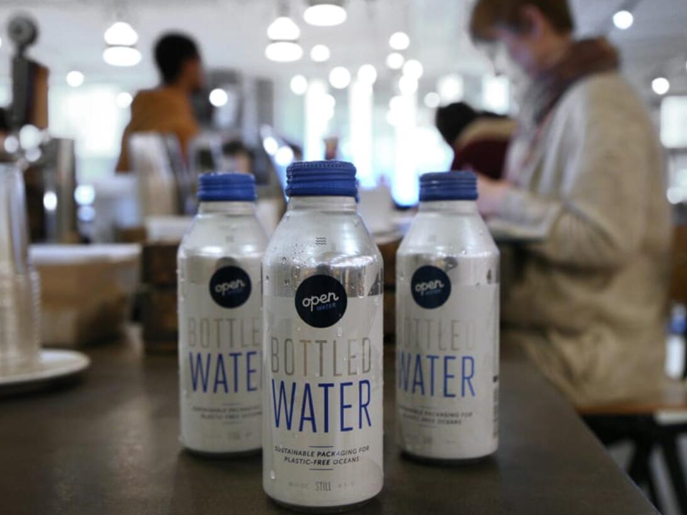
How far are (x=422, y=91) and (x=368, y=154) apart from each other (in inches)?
47.1

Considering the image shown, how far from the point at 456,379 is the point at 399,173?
936 cm

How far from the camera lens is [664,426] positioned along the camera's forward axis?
1.65 m

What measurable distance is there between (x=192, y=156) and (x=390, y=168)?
26.6 feet

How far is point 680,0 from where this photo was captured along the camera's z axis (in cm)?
243

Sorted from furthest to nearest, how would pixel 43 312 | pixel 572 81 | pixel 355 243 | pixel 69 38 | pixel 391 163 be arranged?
pixel 391 163, pixel 69 38, pixel 572 81, pixel 43 312, pixel 355 243

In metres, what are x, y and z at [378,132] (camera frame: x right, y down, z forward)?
(0.53, -1.86, 10.72)

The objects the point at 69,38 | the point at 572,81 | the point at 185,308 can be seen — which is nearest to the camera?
the point at 185,308

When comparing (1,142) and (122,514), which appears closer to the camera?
(122,514)

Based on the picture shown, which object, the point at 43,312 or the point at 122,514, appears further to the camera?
the point at 43,312

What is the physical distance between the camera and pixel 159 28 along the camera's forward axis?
8081 millimetres

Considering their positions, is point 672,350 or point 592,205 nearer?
point 592,205

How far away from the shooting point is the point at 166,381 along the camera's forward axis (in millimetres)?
982

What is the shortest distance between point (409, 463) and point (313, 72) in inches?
396

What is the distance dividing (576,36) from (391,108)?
897 centimetres

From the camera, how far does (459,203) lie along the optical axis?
0.62 metres

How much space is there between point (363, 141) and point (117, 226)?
839cm

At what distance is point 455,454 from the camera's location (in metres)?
0.61

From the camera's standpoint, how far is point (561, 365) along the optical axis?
1.57m

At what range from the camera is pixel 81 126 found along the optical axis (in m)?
10.7

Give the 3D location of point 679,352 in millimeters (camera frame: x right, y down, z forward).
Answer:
(2469, 701, 5266)

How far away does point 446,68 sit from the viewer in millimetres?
9593

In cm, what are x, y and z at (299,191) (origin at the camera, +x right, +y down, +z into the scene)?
(-3, -5, 52)
